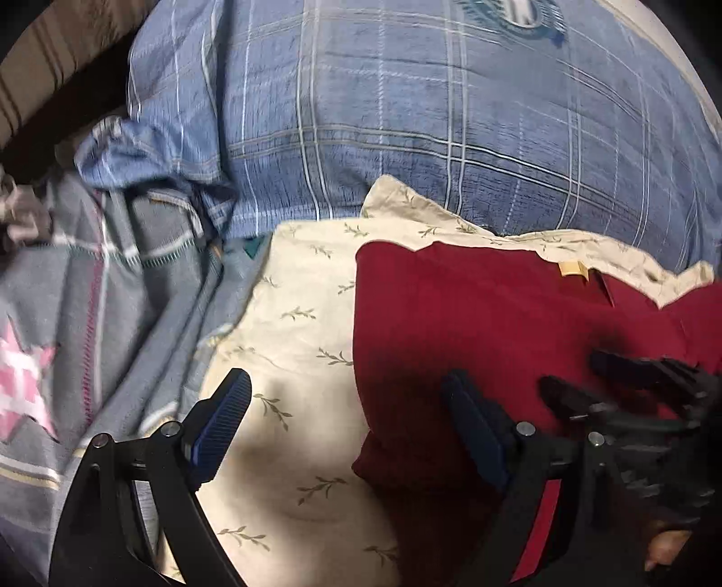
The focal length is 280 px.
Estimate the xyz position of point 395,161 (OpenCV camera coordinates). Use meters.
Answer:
(0.046, -0.129, 0.245)

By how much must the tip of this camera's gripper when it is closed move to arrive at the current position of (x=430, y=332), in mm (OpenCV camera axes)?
(42, -16, 6)

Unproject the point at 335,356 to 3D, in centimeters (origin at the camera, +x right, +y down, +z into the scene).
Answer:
(-0.7, 3.5, 15.8)

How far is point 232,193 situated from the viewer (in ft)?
0.945

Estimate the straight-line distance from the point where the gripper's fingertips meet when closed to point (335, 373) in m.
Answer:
0.022

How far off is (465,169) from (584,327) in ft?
0.600

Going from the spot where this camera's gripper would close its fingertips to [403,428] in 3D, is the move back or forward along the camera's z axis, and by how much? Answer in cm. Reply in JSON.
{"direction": "back", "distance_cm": 1.9}

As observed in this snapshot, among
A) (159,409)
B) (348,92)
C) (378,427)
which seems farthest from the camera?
(348,92)

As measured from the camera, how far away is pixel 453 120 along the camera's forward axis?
219 mm

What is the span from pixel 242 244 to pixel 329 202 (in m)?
0.105

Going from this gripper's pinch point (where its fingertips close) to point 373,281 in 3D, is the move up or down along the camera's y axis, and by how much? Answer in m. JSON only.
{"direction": "up", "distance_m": 0.043}

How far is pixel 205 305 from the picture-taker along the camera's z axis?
217 mm

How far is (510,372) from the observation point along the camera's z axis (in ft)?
0.417

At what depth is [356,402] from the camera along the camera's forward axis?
14.0 centimetres

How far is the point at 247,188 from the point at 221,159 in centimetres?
4.7

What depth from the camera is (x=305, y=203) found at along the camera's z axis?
29.2cm

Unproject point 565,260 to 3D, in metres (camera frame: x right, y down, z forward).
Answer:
(0.227, -0.036, 0.222)

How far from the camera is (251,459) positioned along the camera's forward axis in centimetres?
12.1

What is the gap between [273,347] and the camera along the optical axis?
17.0cm

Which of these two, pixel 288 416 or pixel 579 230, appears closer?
pixel 288 416

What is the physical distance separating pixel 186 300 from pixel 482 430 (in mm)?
239

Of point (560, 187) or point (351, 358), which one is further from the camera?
point (560, 187)

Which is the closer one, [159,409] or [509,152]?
[159,409]

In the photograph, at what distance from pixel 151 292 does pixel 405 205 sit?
0.250m

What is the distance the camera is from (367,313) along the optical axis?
153 mm

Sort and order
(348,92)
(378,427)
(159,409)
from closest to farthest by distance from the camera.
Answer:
(378,427)
(159,409)
(348,92)

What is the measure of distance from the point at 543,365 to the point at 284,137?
0.291 metres
